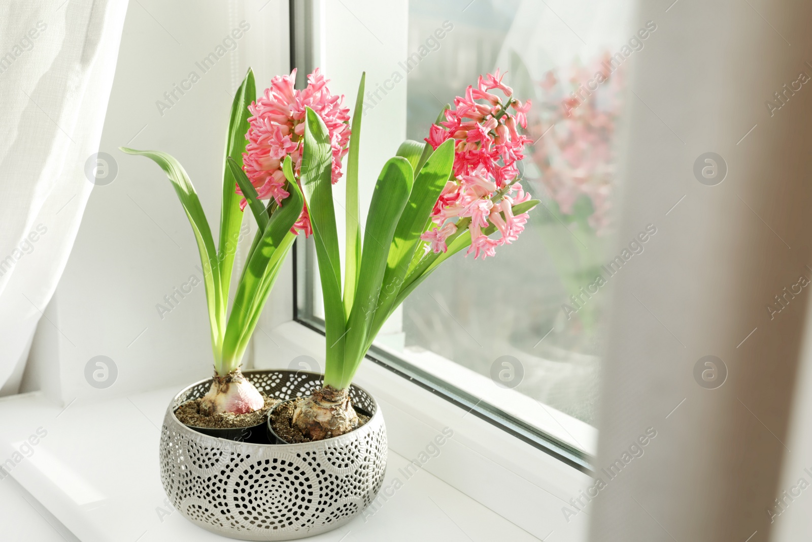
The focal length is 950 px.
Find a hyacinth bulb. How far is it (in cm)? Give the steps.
Location: (326, 414)
Opposite edges: (293, 422), (351, 406)
Apparent span = √((351 - 293)² + (422 - 406)²) = 60 px
Real span ≈ 5.7 cm
Distance = focal length · real span / apparent span = 950 · 5.7 / 60 = 90.2 cm
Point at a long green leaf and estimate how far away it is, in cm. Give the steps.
Location: (325, 234)
Opposite edges: (308, 107), (339, 371)
Apparent span = √((339 - 308)² + (371 - 107)²) = 266 px
Real span ≈ 23.4 cm
Distance = focal length · real span / apparent span = 950 · 23.4 / 266 = 83.6 cm
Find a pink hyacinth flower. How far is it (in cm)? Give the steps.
Location: (288, 135)
Opposite edges: (266, 198), (317, 68)
Apparent span = √((317 - 266)² + (198 - 68)²) = 140 px
Real span ≈ 12.4 cm
Distance = focal length · real span / apparent span = 950 · 12.4 / 140 = 84.1 cm
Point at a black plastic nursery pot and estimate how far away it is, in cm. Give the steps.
Location: (238, 433)
Opposite edges: (186, 426), (274, 441)
Apparent span = √((274 - 186)² + (441 - 426)²) = 89 px
Real span ≈ 8.7 cm
Distance = focal length · real span / apparent span = 950 · 8.7 / 89 = 92.9 cm
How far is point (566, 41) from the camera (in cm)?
91.2
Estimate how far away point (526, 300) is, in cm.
98.3
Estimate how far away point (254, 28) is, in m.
1.236
